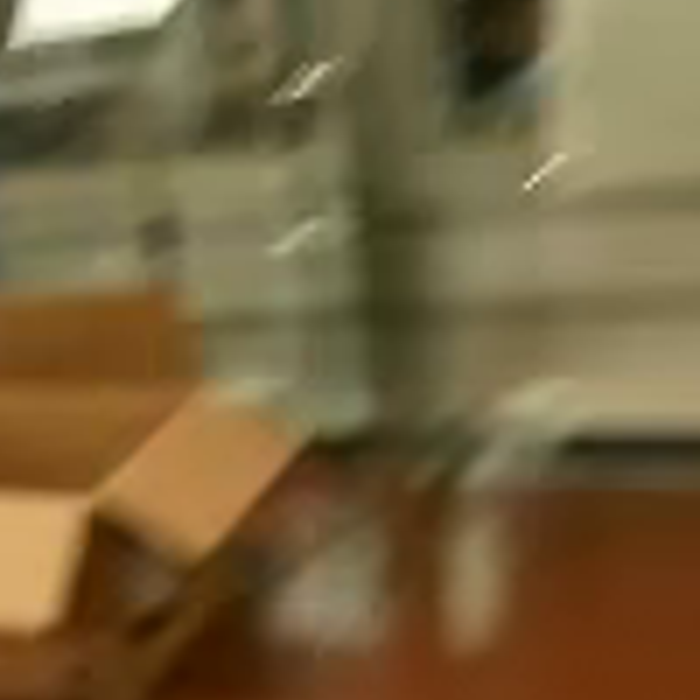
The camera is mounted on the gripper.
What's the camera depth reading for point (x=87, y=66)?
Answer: 3.44 m
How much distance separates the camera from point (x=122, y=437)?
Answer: 2.98 m
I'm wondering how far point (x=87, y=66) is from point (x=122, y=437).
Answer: 0.89 m
